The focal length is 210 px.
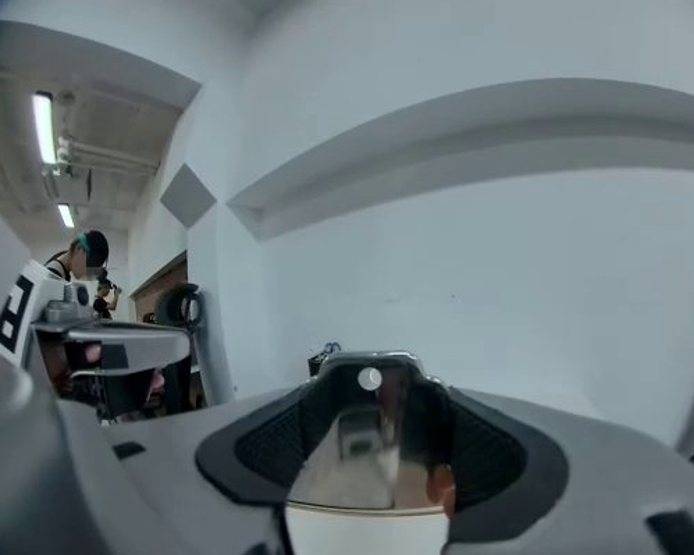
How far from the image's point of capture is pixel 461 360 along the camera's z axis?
47.2 centimetres

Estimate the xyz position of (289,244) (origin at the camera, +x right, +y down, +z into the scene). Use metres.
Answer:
(-0.223, -0.130, 0.813)

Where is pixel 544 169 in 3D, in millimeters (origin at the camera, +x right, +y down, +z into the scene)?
(486, -286, 362)

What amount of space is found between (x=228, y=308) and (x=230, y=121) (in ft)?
2.786

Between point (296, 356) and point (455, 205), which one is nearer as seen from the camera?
point (455, 205)

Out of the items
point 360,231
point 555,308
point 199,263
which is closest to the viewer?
point 555,308

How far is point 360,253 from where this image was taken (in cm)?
64.2

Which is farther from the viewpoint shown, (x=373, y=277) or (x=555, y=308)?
(x=373, y=277)

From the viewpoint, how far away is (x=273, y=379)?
0.862 metres

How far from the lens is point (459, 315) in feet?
1.575

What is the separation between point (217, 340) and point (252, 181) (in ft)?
2.009

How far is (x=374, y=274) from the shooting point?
24.21 inches

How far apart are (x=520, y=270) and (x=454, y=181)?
0.290 metres

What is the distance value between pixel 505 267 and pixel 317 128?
0.623 m

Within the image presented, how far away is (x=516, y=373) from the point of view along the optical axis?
39.2cm

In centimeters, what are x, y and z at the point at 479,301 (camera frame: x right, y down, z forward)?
(32.6, 5.7, 45.6)

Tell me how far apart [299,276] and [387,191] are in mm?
429

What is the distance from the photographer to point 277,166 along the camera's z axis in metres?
0.618

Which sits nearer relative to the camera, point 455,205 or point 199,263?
point 455,205

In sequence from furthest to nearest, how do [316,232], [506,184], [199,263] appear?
[199,263] > [316,232] > [506,184]

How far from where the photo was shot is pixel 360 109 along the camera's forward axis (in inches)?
17.97

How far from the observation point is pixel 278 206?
858mm

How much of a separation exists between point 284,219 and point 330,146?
0.377 m
